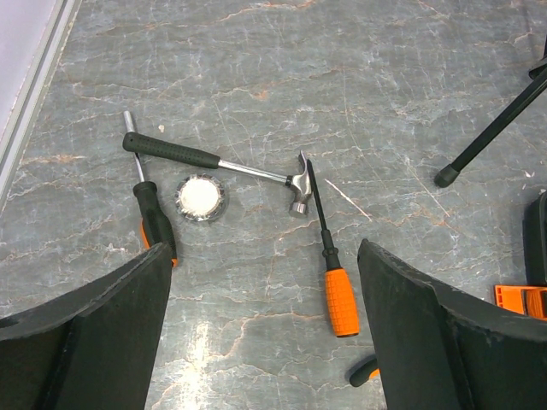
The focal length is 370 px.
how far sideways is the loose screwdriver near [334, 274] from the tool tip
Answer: Right by 6.4 centimetres.
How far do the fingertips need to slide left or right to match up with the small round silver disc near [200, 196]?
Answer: Left by 7.1 centimetres.
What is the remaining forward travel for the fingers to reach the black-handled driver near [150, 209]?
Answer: 15.6 centimetres.
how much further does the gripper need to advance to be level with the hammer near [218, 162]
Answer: 21.3 centimetres.
